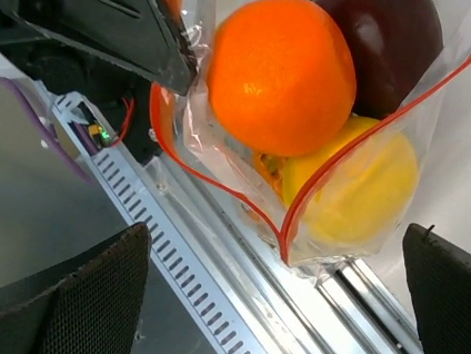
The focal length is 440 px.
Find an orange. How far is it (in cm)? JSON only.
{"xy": [282, 71], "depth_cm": 20.3}
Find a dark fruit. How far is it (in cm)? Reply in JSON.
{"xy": [386, 16], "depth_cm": 22.6}
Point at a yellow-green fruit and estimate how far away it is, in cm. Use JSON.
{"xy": [368, 192], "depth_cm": 23.7}
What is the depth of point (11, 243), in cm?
51.4
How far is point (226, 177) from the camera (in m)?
0.229
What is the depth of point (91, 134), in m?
0.481
